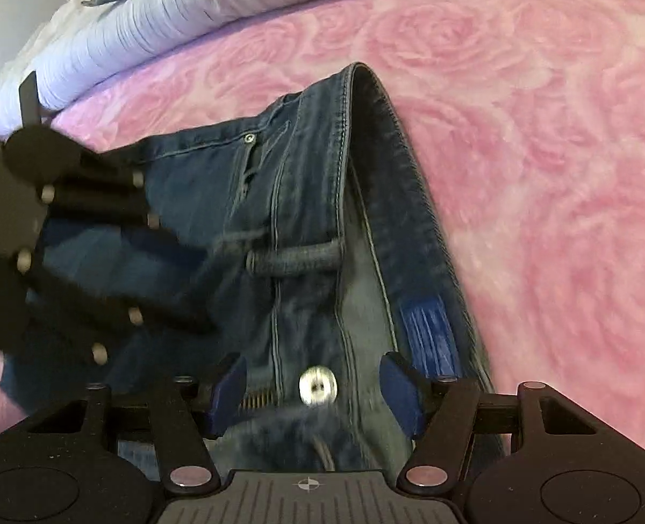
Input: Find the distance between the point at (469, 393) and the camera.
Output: 87 millimeters from the camera.
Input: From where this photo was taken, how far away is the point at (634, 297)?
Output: That's 157 millimeters.
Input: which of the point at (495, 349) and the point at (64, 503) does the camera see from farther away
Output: I'd go with the point at (495, 349).
